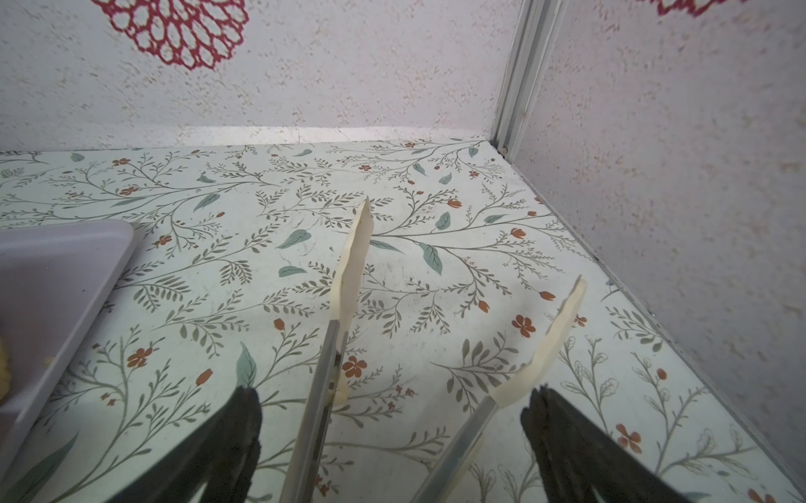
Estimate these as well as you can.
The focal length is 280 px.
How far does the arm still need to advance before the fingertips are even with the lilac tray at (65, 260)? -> roughly 14.0 centimetres
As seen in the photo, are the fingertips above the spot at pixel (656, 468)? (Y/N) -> Y
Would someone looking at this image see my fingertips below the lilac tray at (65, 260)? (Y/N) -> Y
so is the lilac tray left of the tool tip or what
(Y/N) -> Y
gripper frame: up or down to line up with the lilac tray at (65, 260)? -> down
